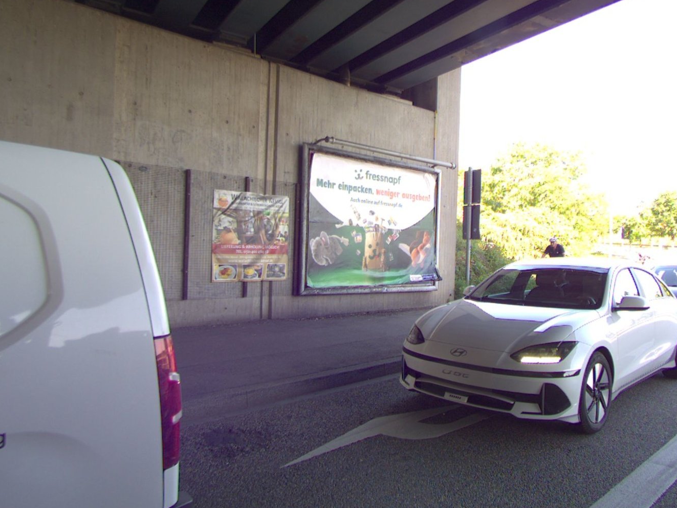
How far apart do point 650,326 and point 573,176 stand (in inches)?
2136

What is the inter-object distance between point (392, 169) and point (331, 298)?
9.88 feet

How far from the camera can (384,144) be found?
35.4 feet

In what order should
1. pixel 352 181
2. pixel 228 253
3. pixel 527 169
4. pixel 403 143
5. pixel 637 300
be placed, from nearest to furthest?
pixel 637 300 → pixel 228 253 → pixel 352 181 → pixel 403 143 → pixel 527 169

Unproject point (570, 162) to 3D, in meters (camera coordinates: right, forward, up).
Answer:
(28.30, 61.13, 10.74)

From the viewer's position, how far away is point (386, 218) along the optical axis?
1074cm

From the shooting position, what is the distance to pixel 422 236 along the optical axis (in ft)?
37.5

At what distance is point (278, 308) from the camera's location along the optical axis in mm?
9298

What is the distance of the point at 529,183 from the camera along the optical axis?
56585 mm

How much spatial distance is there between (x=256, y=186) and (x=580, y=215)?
52.2 metres

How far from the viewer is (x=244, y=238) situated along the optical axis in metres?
8.74

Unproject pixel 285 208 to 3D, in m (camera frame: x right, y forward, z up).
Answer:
(-0.97, 9.32, 0.80)

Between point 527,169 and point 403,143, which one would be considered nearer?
point 403,143

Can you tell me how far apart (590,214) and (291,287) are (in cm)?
5674

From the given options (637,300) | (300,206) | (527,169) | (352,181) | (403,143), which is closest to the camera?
(637,300)

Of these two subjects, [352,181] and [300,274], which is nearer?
[300,274]

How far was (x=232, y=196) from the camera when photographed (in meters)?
8.61

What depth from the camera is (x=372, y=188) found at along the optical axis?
1046 cm

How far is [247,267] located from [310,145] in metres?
2.48

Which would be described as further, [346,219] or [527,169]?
[527,169]

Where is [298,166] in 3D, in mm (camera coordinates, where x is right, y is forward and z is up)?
(-752, 9449, 1563)

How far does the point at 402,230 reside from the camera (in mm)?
11062

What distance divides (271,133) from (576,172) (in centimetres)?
5796
